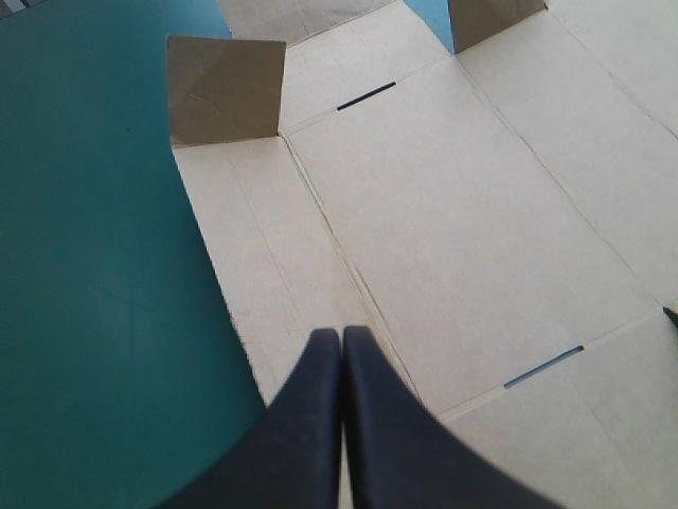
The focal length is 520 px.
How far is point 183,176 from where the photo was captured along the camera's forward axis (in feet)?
1.46

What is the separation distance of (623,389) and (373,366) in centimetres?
31.0

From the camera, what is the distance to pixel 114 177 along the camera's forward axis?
1.598 feet

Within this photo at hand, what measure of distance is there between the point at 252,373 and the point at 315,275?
3.49 inches

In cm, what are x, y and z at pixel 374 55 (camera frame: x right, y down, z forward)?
(3.8, -16.7, 50.8)

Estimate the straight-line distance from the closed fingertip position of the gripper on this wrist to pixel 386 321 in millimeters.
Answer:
267

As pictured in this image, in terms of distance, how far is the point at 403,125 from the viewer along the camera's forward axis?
0.46 metres

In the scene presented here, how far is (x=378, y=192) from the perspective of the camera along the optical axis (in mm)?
435

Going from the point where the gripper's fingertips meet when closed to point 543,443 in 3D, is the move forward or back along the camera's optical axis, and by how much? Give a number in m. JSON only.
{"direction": "forward", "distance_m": 0.211}

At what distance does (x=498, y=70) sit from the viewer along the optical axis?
1.556 feet

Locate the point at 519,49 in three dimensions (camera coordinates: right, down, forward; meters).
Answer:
(0.169, -0.164, 0.482)

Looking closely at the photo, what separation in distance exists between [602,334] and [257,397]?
0.785 feet

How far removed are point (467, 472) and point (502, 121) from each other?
422 millimetres

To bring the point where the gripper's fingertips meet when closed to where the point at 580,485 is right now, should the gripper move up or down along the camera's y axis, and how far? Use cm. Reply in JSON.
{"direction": "down", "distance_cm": 12.3}

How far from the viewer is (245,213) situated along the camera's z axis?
0.43 metres

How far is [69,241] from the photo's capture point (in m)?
0.46

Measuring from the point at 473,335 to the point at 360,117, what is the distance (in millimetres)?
219

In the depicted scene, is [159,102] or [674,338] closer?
[674,338]

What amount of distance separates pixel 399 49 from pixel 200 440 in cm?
38.2

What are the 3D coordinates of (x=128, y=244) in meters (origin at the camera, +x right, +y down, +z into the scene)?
(-0.176, 0.014, 0.450)

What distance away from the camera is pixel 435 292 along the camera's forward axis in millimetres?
387

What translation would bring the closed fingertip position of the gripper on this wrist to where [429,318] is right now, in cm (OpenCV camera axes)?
(6.7, 3.4, 25.8)

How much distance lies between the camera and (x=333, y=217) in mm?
430

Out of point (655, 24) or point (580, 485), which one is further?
point (655, 24)
